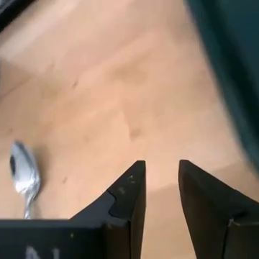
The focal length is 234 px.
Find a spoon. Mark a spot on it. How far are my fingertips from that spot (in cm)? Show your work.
Where the fingertips would meet: pixel (160, 172), depth ≈ 11.0 cm
Spoon: pixel (25, 176), depth ≈ 22.1 cm
Forward = object depth − fingertip depth = 22.1 − 11.0 = 11.1 cm
Right of the fingertips ≈ -11.8 cm
Down from the fingertips ≈ 2.3 cm
Straight-line distance = √(forward² + right² + down²) = √(11.1² + (-11.8)² + 2.3²) = 16.4 cm
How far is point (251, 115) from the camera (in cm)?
15.0
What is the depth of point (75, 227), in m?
0.035
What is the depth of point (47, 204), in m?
0.207
